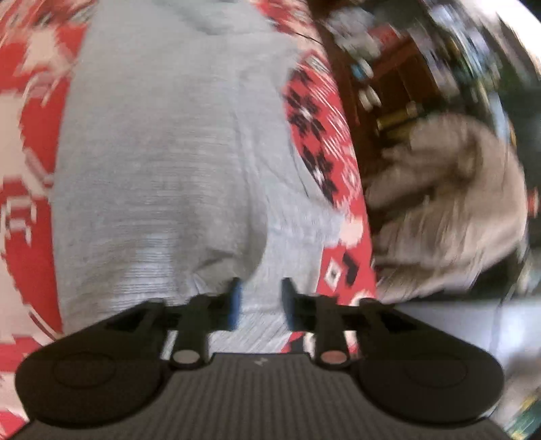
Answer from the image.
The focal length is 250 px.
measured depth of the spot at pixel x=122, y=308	14 cm
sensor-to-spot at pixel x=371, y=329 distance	6 cm
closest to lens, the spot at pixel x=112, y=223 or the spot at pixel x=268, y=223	the spot at pixel x=112, y=223
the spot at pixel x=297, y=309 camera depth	9 cm
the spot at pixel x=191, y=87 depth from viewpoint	20 cm
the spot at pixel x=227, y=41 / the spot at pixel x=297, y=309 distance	27 cm
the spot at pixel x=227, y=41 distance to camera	22 cm
